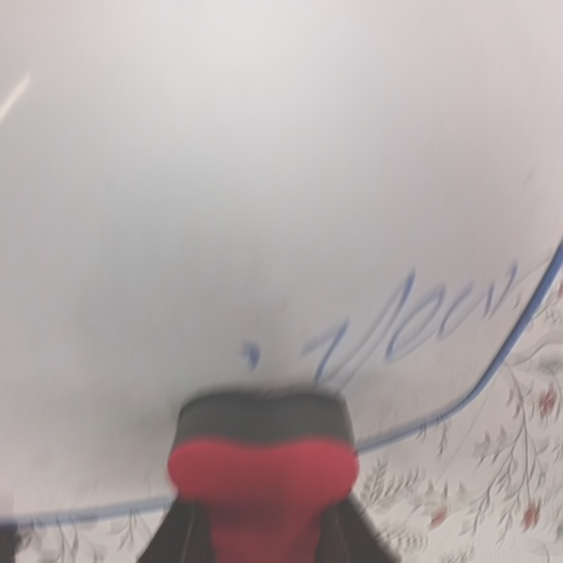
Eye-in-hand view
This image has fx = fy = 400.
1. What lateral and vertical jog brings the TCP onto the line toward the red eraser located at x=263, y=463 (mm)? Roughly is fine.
1 mm left; 26 mm up
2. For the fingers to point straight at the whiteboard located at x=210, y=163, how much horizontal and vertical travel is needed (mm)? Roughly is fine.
8 mm left; 79 mm up
